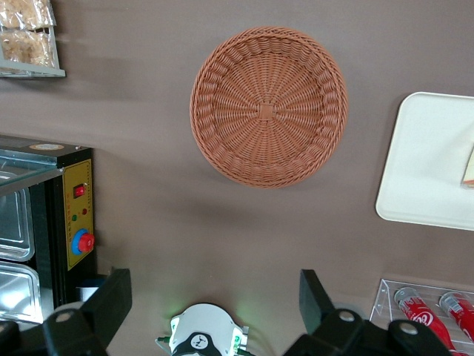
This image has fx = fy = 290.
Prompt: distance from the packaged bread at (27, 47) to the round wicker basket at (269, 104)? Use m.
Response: 0.486 meters

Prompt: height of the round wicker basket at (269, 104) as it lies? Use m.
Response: 0.059 meters

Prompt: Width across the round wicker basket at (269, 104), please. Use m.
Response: 0.288 meters

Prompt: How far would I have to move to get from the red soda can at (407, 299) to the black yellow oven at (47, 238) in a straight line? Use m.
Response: 0.770 meters

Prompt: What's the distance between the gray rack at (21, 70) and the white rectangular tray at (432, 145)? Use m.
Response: 0.796 meters

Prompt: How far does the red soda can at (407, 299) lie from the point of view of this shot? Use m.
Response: 0.629 meters

